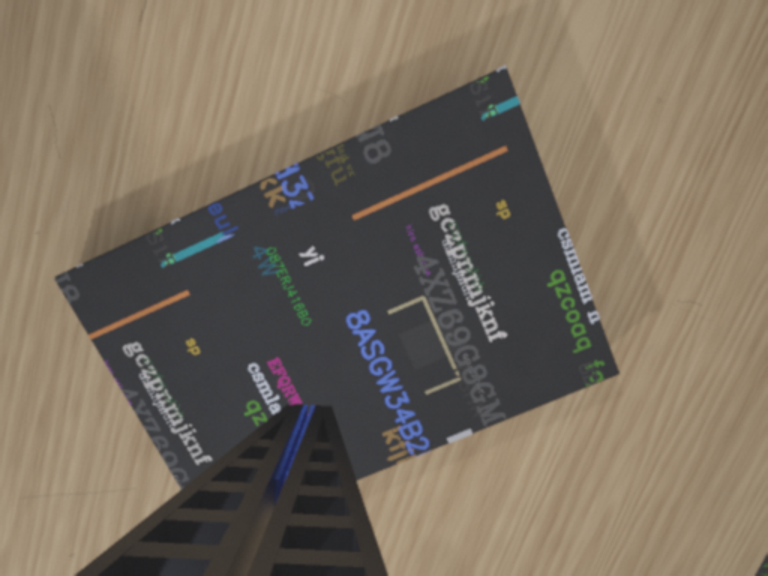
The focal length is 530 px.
[request] Work out how far left or right pixel x=119, y=453 is from the claw.
[a] left: 11.4 cm [b] right: 11.4 cm
[reply] a
[request] Work out how far left or right the book @ x=356, y=294 is from the claw.
[reply] right: 0.6 cm
[request] Work out how far left or right pixel x=674, y=536 is from the claw.
[a] left: 16.9 cm [b] right: 16.9 cm
[reply] b
